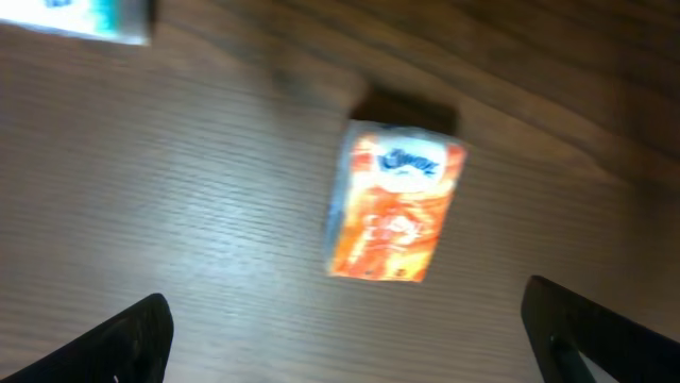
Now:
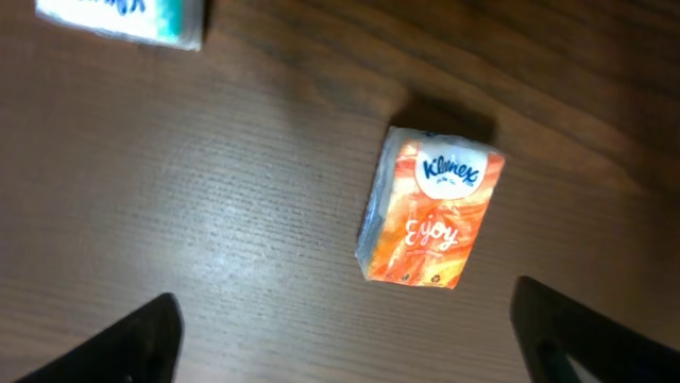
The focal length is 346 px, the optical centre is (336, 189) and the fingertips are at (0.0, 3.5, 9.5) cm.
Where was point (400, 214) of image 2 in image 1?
[359, 209]
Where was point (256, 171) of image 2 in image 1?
[215, 169]
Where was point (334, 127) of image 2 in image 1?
[291, 121]
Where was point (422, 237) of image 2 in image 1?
[383, 231]
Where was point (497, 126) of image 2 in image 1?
[460, 116]
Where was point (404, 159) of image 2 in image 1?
[360, 152]
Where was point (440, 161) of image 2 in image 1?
[397, 154]
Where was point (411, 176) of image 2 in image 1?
[368, 170]
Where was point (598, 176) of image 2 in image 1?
[566, 164]
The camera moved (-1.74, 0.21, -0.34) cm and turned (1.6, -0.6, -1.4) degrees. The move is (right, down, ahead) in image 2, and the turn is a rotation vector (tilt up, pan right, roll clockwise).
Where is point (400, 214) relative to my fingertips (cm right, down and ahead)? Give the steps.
In image 1: (359, 209)
Lens distortion: small
Corrected for the turn = (359, 209) rotated by (-1.6, 0.6, 1.4) degrees = (362, 219)
Disparity in x = 362 - 400 = -38 px
Pixels from centre = 362 - 336 = 26 px
Depth = (focal length * move right - pixels from centre * move ahead) / disparity = (346 * (-1.74) - 26 * (-0.34)) / (-38) = (-602.04 - (-8.84)) / (-38) = -593.2 / (-38) = 15.6 cm
Right of the camera = (x - centre x) * depth / focal length = (400 - 336) * 15.6 / 346 = 2.9 cm
Down from the camera = (y - centre y) * depth / focal length = (214 - 189) * 15.6 / 346 = 1.1 cm
From the fingertips = (right, down, depth) - fingertips = (2.9, 1.1, 15.6) - (0.0, 3.5, 9.5) = (2.9, -2.4, 6.1) cm
Is that point where the fingertips would close? no
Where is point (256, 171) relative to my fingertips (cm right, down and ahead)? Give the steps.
In image 1: (215, 169)
Lens distortion: small
Corrected for the turn = (215, 169) rotated by (-1.6, 0.6, 1.4) degrees = (220, 176)
Disparity in x = 220 - 256 = -36 px
Pixels from centre = 220 - 336 = -116 px
Depth = (focal length * move right - pixels from centre * move ahead) / disparity = (346 * (-1.74) - (-116) * (-0.34)) / (-36) = (-602.04 - 39.44) / (-36) = -641.48 / (-36) = 17.8 cm
Right of the camera = (x - centre x) * depth / focal length = (256 - 336) * 17.8 / 346 = -4.1 cm
Down from the camera = (y - centre y) * depth / focal length = (171 - 189) * 17.8 / 346 = -0.9 cm
From the fingertips = (right, down, depth) - fingertips = (-4.1, -0.9, 17.8) - (0.0, 3.5, 9.5) = (-4.1, -4.4, 8.3) cm
Is that point where the fingertips would close? no
